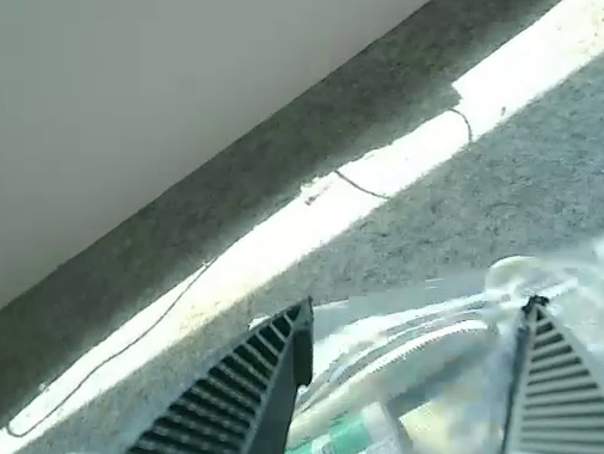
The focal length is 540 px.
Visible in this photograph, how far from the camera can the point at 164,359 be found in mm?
378

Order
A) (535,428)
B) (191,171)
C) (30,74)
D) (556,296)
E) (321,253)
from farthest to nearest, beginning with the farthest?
(191,171) → (30,74) → (321,253) → (556,296) → (535,428)

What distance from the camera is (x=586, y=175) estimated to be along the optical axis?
317mm

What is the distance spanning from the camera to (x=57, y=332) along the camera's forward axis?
0.447 metres

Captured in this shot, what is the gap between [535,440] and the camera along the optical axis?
7.9 cm

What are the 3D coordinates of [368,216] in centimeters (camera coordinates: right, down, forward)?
(4.7, -0.7, 37.7)

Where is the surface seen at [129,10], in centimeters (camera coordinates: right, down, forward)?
(-13.0, -16.4, 41.8)

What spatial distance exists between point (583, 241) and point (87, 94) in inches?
14.66

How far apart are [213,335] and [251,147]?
0.191 meters

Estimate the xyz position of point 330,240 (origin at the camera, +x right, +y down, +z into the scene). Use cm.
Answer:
(2.0, 1.0, 37.8)

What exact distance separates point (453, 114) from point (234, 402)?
0.351 meters

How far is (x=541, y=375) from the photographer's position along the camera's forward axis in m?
0.093

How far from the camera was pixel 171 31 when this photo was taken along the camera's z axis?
43.9cm

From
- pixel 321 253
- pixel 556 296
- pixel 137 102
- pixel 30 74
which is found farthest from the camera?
pixel 137 102

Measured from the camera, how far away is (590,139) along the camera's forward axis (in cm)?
33.2

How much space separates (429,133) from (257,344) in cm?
32.2

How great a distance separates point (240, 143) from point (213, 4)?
0.401ft

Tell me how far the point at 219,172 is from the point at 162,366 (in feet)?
0.616

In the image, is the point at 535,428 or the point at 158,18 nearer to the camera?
the point at 535,428

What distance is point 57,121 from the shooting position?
438 millimetres

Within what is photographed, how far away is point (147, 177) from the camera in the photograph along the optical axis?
0.495 m

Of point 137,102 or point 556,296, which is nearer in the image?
point 556,296

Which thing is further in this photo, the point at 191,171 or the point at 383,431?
the point at 191,171
